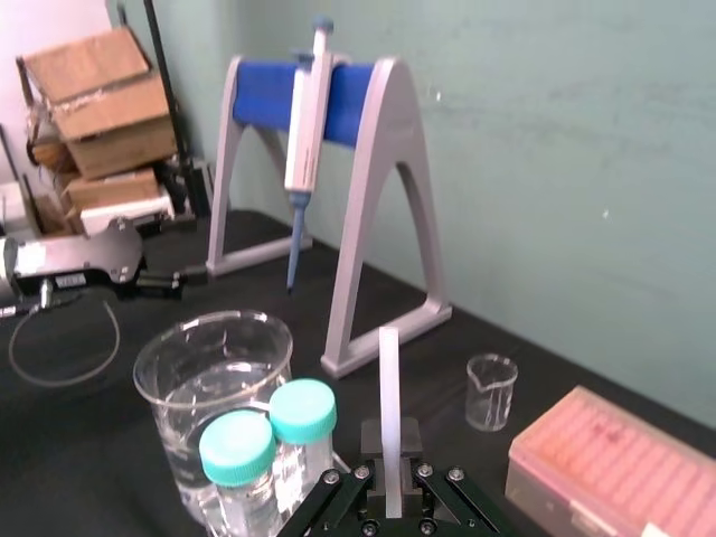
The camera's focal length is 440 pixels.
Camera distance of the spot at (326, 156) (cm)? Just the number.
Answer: 106.3
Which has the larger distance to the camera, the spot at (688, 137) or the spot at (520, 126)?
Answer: spot at (520, 126)
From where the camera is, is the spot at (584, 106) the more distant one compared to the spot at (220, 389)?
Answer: yes
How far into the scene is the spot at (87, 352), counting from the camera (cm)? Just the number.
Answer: 46.9
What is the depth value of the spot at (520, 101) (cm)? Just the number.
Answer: 65.0
